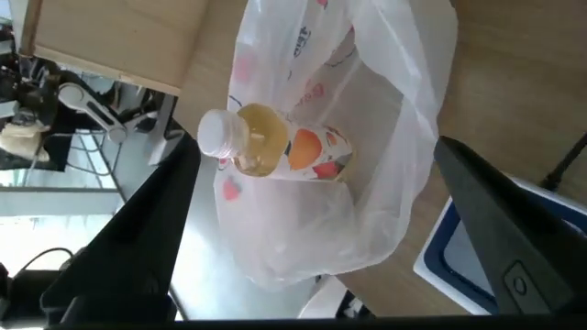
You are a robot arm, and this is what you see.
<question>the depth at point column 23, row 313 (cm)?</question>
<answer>42.0</answer>
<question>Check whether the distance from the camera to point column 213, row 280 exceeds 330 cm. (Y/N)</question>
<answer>N</answer>
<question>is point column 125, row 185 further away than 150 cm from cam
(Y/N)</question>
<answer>Y</answer>
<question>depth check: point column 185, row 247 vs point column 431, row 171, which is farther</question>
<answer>point column 185, row 247</answer>
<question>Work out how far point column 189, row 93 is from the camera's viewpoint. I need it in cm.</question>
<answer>57.8</answer>
